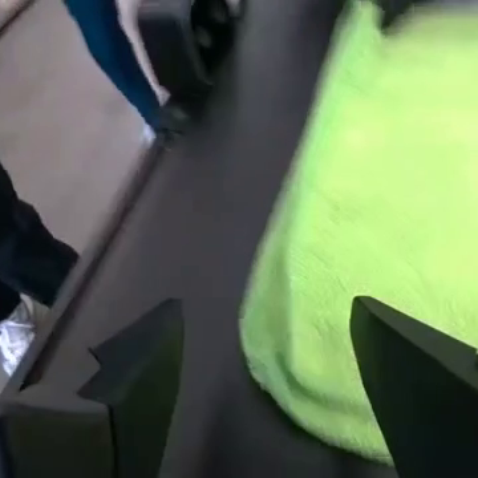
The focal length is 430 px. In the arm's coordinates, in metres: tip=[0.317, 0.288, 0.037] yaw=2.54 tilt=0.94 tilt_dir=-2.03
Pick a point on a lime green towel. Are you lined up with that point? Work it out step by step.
Lime green towel: at (460, 213)
Going straight down, the gripper lands at: (279, 361)
Error right in the picture ≈ 0.072 m
Error up in the picture ≈ 0.053 m
Picture right, in the arm's axes = (cos(yaw), sin(yaw)) = (cos(2.54), sin(2.54)) = (-0.824, 0.566)
Picture up, in the arm's axes = (-sin(yaw), cos(yaw)) = (-0.566, -0.824)
Move = error right × picture right + error up × picture up = 0.072 × (-0.824, 0.566) + 0.053 × (-0.566, -0.824) = (-0.089, -0.003) m
New position = tip + move = (0.317, 0.288) + (-0.089, -0.003) = (0.228, 0.285) m
Distance to move = √((-0.089)² + (-0.003)²) = 0.089 m
Lined up (within 0.02 m)? 0.089 ≥ 0.02, so no
